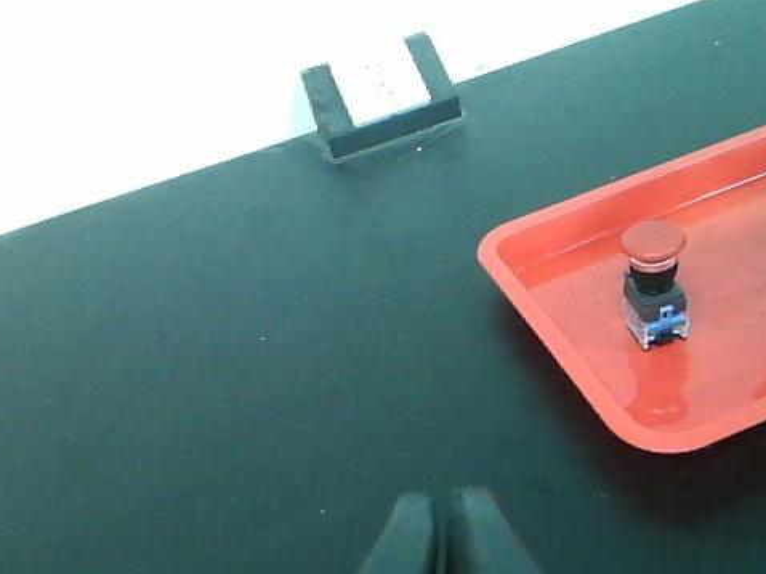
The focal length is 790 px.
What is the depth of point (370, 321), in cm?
60.0
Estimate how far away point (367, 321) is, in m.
0.601
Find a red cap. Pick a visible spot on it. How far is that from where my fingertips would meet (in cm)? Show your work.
Where the fingertips would meet: at (446, 542), depth: about 12.0 cm
Red cap: at (651, 244), depth: about 47.1 cm
Forward = object depth - fingertip depth = 47.1 - 12.0 = 35.1 cm
Right of the fingertips: about 12.2 cm
Down from the fingertips: about -9.0 cm
Total distance = sqrt(forward^2 + right^2 + down^2) = sqrt(35.1^2 + 12.2^2 + (-9.0)^2) = 38.2 cm
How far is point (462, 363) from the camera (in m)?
0.542
